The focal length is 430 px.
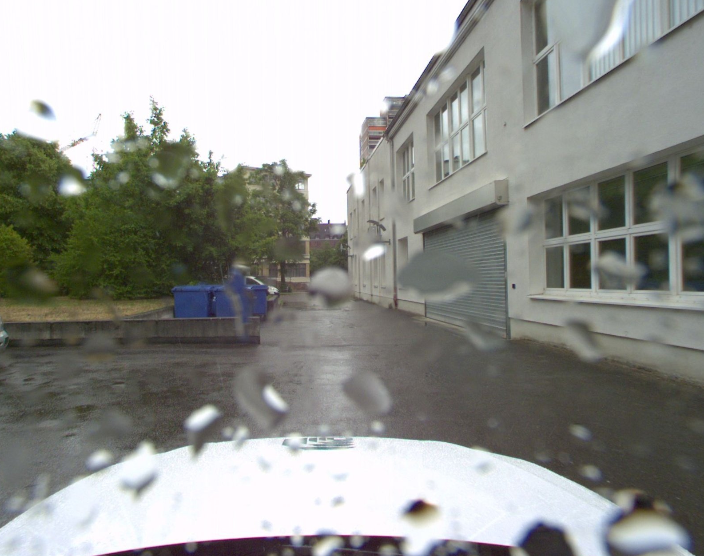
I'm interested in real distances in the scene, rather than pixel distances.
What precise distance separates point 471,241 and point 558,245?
3.21 m

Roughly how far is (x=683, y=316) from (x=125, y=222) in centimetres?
1728

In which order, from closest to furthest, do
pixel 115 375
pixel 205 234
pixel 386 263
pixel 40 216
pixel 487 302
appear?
pixel 115 375
pixel 487 302
pixel 205 234
pixel 386 263
pixel 40 216

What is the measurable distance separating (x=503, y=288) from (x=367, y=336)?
349 cm

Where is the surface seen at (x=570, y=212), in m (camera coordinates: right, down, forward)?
(5.14, -1.55, 10.84)

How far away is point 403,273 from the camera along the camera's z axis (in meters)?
20.9

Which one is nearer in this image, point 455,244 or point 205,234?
point 455,244

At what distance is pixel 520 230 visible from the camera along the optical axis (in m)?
10.0

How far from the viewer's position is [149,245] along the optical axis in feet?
54.1

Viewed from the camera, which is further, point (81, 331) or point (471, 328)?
point (471, 328)

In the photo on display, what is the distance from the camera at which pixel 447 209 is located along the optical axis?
13.4 metres

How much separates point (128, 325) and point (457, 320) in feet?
31.2

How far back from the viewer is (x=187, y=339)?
8.99 metres

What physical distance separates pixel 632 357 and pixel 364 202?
24143mm

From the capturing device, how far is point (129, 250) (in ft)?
54.2

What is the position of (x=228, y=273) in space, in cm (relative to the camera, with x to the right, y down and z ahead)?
(-620, -21, 2082)

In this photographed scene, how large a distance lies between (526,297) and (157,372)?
815 cm

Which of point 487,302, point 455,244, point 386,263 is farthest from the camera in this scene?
point 386,263

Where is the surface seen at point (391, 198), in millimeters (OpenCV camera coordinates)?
(1863, -3858, 21455)

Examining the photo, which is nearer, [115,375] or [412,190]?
[115,375]

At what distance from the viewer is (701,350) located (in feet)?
19.4

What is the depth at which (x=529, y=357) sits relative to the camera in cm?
784

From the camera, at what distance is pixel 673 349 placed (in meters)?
6.35
